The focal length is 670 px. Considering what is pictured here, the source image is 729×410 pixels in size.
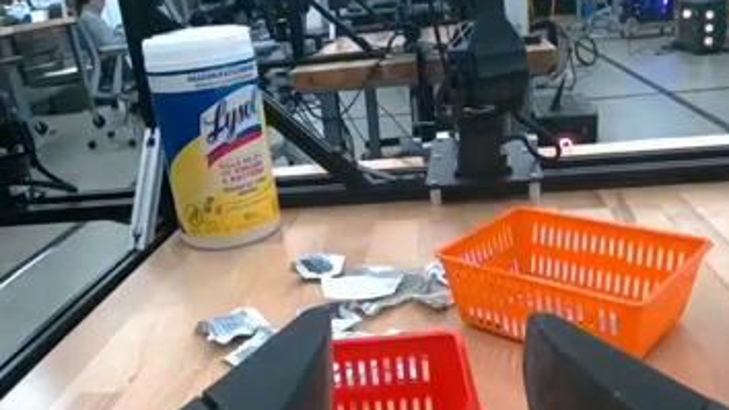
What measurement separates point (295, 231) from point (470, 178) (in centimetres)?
21.7

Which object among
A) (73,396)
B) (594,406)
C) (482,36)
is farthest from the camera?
(482,36)

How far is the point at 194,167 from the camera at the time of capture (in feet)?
2.330

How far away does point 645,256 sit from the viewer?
517 millimetres

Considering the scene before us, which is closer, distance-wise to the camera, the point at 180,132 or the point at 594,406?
the point at 594,406

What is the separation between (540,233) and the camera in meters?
0.581

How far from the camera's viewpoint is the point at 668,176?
0.824 meters

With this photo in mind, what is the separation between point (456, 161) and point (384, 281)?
0.777ft

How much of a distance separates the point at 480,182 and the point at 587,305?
15.04 inches

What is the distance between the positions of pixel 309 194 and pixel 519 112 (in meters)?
0.278

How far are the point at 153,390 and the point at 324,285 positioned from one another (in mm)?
194

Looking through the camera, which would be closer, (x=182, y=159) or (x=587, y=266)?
(x=587, y=266)

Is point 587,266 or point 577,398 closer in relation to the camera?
point 577,398

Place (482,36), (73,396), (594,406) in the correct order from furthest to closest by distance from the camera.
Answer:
(482,36) → (73,396) → (594,406)

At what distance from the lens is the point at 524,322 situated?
47.0 cm

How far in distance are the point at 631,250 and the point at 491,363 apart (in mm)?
152

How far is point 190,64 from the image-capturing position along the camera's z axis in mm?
674

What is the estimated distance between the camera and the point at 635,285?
1.718 feet

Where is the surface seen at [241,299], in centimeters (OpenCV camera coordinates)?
(-11.4, 8.9, 61.7)

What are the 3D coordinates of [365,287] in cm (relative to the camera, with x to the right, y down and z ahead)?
(0.1, 7.6, 61.2)

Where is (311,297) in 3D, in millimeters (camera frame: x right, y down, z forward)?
(-48, 85, 608)

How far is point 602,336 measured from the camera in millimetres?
423

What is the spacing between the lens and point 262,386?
7.7cm
